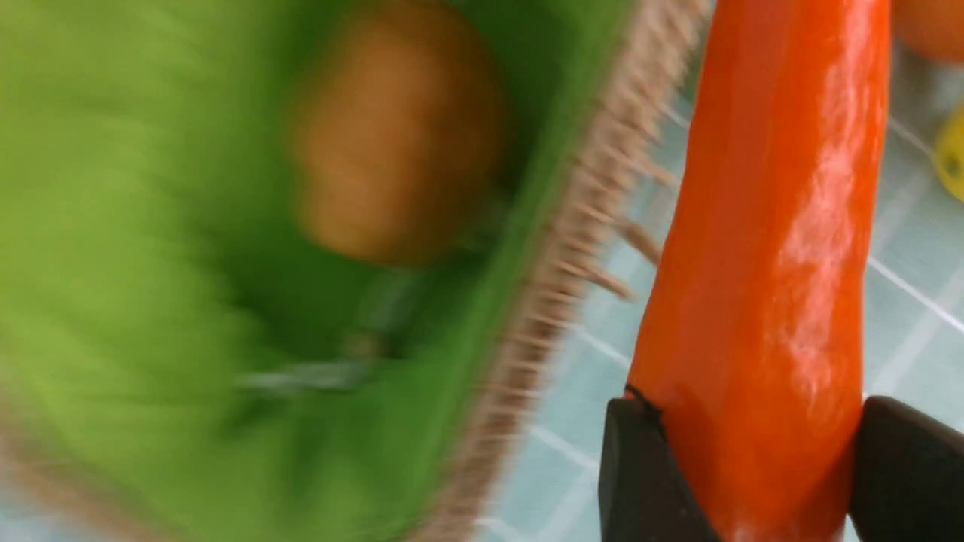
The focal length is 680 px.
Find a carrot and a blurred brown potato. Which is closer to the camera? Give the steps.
Carrot: pixel (761, 249), depth ~ 10.3 cm
Blurred brown potato: pixel (395, 135), depth ~ 22.3 cm
Comparison: 10.3 < 22.3
Answer: carrot
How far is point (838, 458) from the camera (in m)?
0.11
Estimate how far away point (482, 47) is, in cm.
22.9
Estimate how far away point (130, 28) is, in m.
0.21
